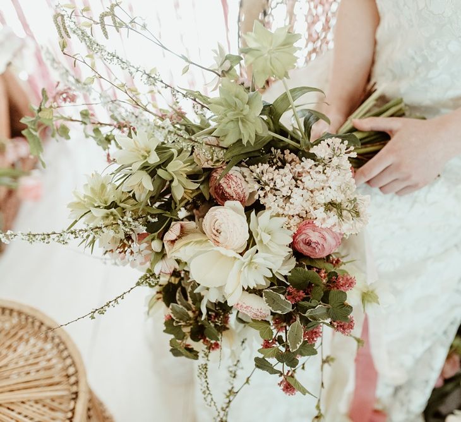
What does the green succulent-like bloom at column 237, row 114 measure across?
1. 0.08 meters
2. 0.13 meters
1
How big is the small white flower at column 249, row 273 along its longest side?
1. 0.07 meters
2. 0.10 meters
1
What's the z-distance of the small white flower at column 249, row 273 from the camera?
1. 0.77 meters
2. 0.39 meters
1
How far does the camera sit from the pink ranunculus at column 315, row 240?
1. 0.41 meters
2. 1.47 meters
3. 0.78 meters
3
Edge to edge, how wide is the white lilac cluster?
1. 0.12 meters
2. 0.06 meters
3. 0.22 meters
4. 0.03 meters
1
